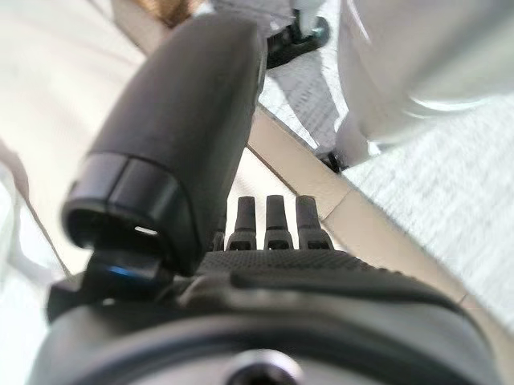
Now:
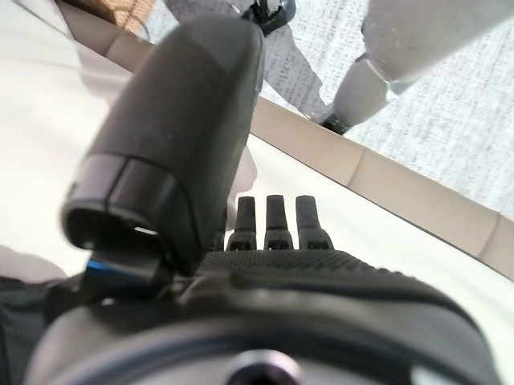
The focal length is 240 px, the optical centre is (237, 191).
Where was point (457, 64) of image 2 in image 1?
[476, 129]
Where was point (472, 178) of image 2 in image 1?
[464, 249]
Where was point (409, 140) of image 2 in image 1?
[409, 193]
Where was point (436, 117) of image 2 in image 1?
[443, 178]
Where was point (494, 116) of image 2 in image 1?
[503, 192]
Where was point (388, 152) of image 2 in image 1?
[386, 199]
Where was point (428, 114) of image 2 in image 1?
[435, 172]
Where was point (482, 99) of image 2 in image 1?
[495, 172]
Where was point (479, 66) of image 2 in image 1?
[500, 138]
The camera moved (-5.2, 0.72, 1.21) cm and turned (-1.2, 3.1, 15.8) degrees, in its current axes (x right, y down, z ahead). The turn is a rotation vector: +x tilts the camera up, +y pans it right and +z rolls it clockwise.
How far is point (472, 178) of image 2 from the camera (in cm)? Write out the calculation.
Same point in image 1: (464, 249)
Lens distortion: small
With the camera's turn undone = (464, 249) rotated by (1.2, -3.1, -15.8) degrees = (446, 182)
Shift in x = 446 − 472 = -26 px
Pixels from centre = 446 − 237 = 209 px
Depth = (focal length × move right − pixels from centre × move ahead) / shift = (240 × (-5.2) − 209 × 1.21) / (-26) = (-1248 − 252.89) / (-26) = -1500.89 / (-26) = 57.7 cm
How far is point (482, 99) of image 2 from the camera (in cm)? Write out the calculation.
Same point in image 1: (495, 172)
Lens distortion: small
With the camera's turn undone = (495, 172) rotated by (1.2, -3.1, -15.8) degrees = (455, 104)
Shift in x = 455 − 482 = -27 px
Pixels from centre = 455 − 237 = 218 px
Depth = (focal length × move right − pixels from centre × move ahead) / shift = (240 × (-5.2) − 218 × 1.21) / (-27) = (-1248 − 263.78) / (-27) = -1511.78 / (-27) = 56.0 cm
